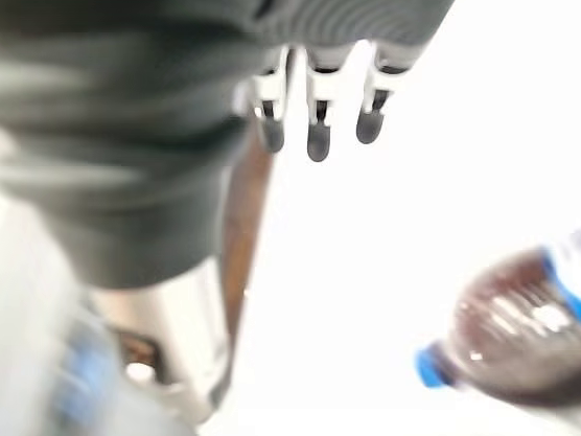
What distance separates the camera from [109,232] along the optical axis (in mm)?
79

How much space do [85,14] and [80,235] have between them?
48 mm

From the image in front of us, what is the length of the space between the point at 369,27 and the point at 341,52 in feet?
0.13

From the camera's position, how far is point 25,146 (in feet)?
0.20

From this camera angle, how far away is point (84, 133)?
61 mm

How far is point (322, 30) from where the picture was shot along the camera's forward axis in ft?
0.23

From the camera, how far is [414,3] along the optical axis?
0.235ft

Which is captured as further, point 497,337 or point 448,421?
point 448,421

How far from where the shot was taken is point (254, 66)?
6.7 centimetres

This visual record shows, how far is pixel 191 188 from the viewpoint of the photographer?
81 mm

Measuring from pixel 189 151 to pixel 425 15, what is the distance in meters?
0.06

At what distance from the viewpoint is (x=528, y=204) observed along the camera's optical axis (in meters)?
0.25

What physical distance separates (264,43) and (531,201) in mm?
256

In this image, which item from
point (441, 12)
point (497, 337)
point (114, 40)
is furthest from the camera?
point (497, 337)

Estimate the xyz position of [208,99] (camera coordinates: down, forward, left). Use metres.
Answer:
(-0.023, 0.064, 0.016)

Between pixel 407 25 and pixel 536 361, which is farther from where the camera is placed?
pixel 536 361

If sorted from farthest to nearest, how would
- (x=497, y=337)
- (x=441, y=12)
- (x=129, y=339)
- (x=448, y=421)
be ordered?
1. (x=448, y=421)
2. (x=497, y=337)
3. (x=129, y=339)
4. (x=441, y=12)

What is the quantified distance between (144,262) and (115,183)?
0.118ft

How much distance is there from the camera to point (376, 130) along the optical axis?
0.16 meters

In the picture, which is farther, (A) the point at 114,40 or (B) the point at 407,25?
(B) the point at 407,25

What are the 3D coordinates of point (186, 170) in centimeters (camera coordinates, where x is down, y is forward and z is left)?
(-1.0, 7.1, 2.3)

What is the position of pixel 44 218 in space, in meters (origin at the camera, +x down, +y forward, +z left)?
(0.000, 0.073, 0.056)
